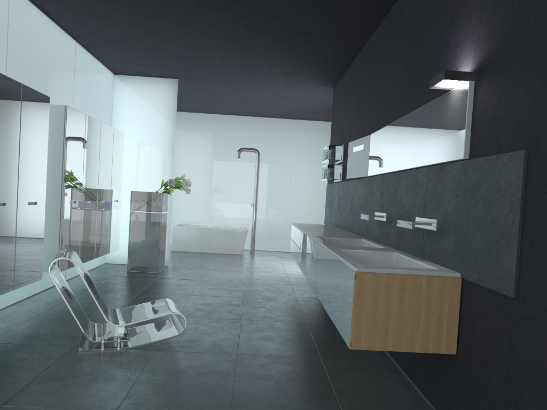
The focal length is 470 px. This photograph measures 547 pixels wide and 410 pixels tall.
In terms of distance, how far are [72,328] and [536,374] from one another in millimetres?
4419

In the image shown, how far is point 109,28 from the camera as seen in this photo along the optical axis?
674cm

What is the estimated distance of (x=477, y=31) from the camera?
323cm

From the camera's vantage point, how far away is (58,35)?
675 cm

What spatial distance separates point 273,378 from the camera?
400 cm

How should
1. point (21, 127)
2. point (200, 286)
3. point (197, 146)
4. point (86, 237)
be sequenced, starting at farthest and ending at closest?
point (197, 146)
point (200, 286)
point (86, 237)
point (21, 127)

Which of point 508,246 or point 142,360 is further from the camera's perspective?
point 142,360

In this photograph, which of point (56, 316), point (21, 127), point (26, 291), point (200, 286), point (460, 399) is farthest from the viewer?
point (200, 286)

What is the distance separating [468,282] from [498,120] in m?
1.05

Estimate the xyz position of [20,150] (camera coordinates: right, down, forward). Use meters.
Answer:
(-2.71, -0.70, 5.07)

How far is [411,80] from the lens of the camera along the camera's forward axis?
460 cm

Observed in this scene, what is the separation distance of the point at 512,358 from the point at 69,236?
5.75 metres

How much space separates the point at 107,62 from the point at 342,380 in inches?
280

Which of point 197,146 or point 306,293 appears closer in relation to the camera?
point 306,293

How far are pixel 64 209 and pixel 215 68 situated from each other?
381 cm

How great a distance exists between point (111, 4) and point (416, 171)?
4258 mm

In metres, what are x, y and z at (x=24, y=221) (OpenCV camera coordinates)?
(-2.76, 0.07, 5.26)

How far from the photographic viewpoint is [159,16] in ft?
20.2

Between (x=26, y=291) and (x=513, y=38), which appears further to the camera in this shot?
(x=26, y=291)

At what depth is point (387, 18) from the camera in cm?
564

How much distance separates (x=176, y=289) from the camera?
293 inches

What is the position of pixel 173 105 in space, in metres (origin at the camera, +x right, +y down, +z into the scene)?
(-1.99, -2.19, 9.45)

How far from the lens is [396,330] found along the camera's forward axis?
3212mm
